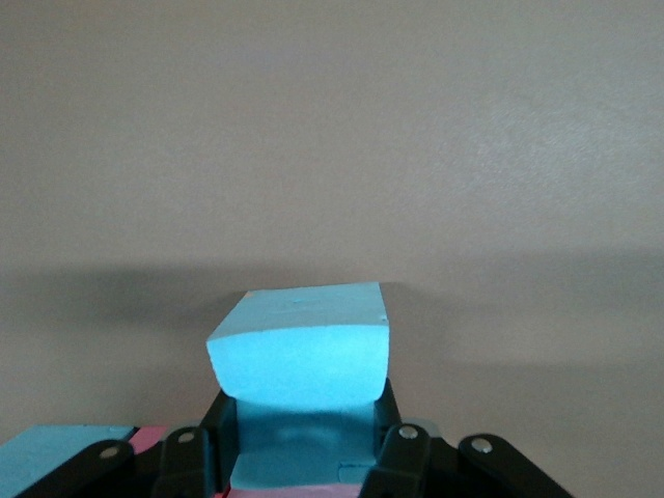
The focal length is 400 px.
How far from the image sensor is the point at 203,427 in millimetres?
119

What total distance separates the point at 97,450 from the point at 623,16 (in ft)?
0.910

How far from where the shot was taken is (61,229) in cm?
21.7

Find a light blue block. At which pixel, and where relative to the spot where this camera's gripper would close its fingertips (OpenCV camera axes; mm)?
(301,352), offset (0, -27, -34)

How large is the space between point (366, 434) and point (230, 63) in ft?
0.606

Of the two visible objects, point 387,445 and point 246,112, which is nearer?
point 387,445

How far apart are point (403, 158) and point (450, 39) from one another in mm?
63

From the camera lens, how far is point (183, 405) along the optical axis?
0.220 meters

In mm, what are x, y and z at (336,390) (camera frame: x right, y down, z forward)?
(1, 46, 132)

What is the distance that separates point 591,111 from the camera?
197 mm

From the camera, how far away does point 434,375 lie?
210mm

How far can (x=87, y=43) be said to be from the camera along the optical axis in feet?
0.685

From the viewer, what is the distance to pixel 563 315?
20.5cm

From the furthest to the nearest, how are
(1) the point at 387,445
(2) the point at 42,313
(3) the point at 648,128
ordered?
1. (2) the point at 42,313
2. (3) the point at 648,128
3. (1) the point at 387,445

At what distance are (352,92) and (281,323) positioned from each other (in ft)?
0.418

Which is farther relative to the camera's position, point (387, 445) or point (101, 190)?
point (101, 190)

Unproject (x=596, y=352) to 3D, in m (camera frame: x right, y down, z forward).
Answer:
(0.135, 0.052, 0.205)

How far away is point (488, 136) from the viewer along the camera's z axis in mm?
201
